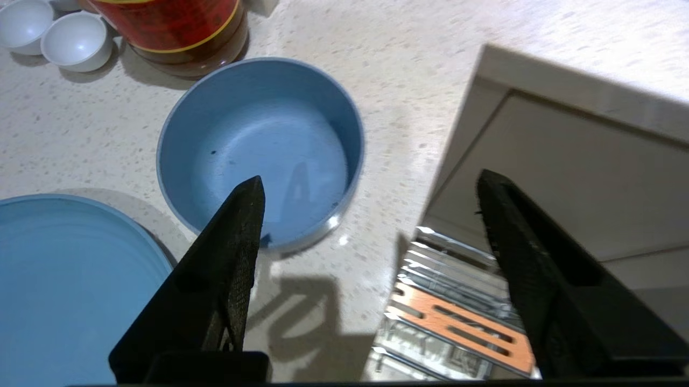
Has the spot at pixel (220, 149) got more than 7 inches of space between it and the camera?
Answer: Yes
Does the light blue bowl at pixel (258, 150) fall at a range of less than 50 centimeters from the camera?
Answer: Yes
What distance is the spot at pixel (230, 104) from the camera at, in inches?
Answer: 9.6 inches
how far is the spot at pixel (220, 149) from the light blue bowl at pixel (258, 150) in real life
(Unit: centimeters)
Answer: 2.7 centimeters
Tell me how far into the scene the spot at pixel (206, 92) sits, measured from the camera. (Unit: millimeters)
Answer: 229 millimeters
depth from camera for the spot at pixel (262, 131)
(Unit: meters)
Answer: 0.259 meters
